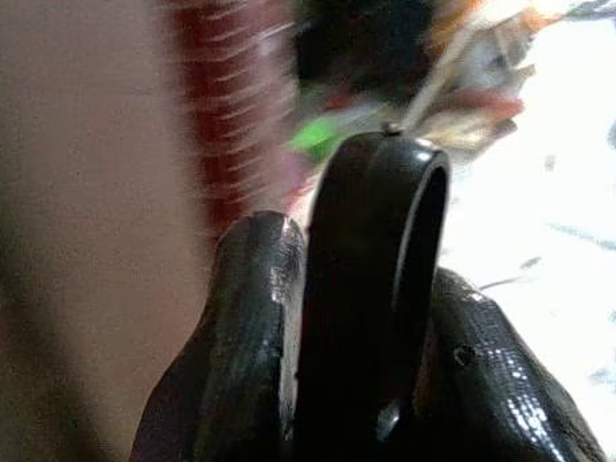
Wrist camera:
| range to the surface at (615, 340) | 122 cm |
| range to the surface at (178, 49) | 53 cm |
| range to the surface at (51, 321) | 84 cm |
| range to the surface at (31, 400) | 79 cm |
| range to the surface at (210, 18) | 52 cm |
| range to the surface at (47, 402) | 87 cm |
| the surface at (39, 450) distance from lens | 81 cm |
